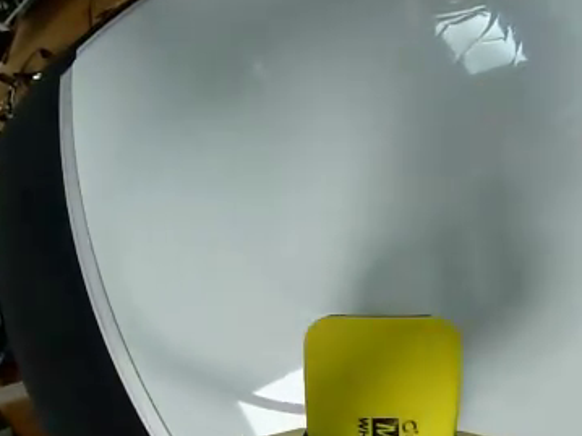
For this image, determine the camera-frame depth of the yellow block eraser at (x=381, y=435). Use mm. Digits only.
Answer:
78
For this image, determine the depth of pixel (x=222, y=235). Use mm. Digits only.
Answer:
193
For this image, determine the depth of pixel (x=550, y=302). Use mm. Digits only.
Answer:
143
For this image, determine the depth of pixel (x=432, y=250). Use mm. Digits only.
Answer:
165
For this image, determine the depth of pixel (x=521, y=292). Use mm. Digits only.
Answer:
148
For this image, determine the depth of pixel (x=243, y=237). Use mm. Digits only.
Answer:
190
